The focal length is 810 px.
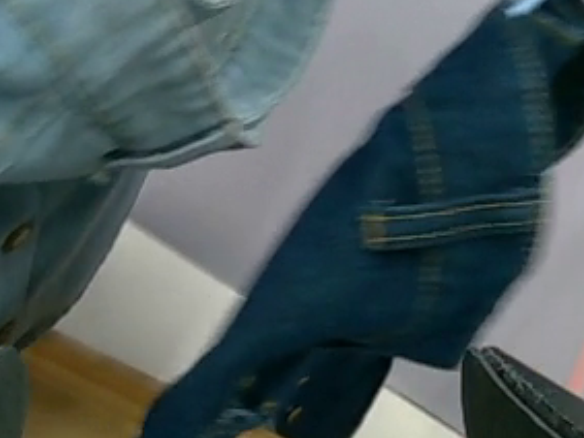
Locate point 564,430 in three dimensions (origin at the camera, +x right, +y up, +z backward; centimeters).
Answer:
(3.4, -2.7, -10.1)

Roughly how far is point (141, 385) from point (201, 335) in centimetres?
14.4

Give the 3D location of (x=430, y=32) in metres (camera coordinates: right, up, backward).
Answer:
(0.120, 0.161, -0.720)

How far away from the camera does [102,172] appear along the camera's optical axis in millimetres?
301

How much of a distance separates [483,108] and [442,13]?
1.620ft

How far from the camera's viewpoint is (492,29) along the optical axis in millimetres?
255

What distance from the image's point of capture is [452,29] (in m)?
0.713

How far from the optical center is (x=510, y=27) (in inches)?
9.98

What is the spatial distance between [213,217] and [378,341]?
63.3 centimetres

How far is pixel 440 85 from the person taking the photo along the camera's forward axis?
0.250 meters

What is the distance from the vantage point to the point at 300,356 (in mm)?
233

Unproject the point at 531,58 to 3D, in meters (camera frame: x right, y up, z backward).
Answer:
(0.071, 0.047, -0.248)

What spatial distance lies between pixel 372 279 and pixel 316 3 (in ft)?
0.734

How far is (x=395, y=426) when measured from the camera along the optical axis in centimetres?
80.5

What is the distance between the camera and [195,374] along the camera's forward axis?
22.5 centimetres

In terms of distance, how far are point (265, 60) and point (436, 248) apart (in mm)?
193

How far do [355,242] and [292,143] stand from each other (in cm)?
57.5

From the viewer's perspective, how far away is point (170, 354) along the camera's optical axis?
73.5 cm
